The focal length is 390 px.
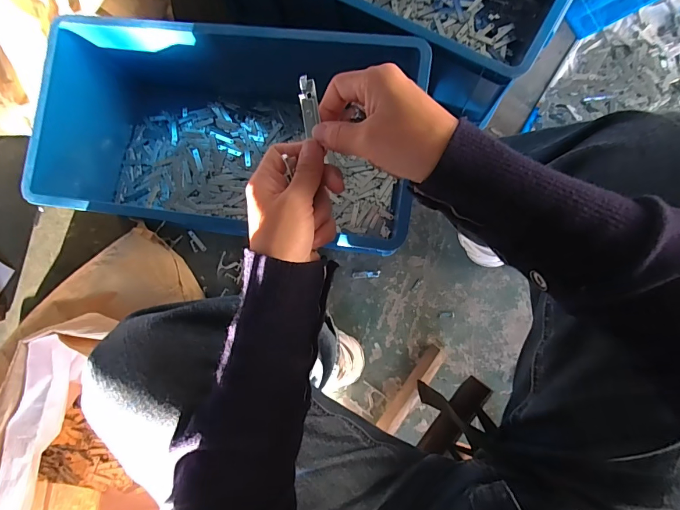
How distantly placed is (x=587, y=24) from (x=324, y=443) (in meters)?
0.841

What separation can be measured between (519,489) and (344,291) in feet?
1.502

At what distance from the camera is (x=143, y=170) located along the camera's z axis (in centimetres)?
78.1

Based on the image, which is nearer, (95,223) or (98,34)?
(98,34)

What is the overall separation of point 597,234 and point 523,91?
2.114ft

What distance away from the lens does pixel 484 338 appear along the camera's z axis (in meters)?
0.708

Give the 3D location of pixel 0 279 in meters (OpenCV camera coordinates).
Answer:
(-0.740, 0.053, 0.842)

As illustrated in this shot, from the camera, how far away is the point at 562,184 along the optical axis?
0.209 metres

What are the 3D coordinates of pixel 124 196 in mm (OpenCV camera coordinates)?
(-429, -116, 771)

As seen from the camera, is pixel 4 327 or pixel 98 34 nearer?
pixel 98 34

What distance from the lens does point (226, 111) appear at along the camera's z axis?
2.569 ft

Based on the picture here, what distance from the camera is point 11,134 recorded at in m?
0.828

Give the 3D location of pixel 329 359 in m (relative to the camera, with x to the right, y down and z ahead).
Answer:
(-0.016, 0.159, 0.595)

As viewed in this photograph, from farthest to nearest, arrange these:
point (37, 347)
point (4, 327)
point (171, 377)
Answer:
point (4, 327) → point (37, 347) → point (171, 377)

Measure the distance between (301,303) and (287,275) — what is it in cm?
2.7

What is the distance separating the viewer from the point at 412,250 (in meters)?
0.732

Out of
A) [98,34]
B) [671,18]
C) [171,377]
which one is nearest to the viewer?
[171,377]

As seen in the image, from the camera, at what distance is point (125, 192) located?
0.775m

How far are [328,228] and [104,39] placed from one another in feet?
2.006

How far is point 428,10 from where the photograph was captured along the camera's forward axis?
28.92 inches

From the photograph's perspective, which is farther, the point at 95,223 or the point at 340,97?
the point at 95,223

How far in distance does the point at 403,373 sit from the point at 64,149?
0.719 metres

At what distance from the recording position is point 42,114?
61.4cm
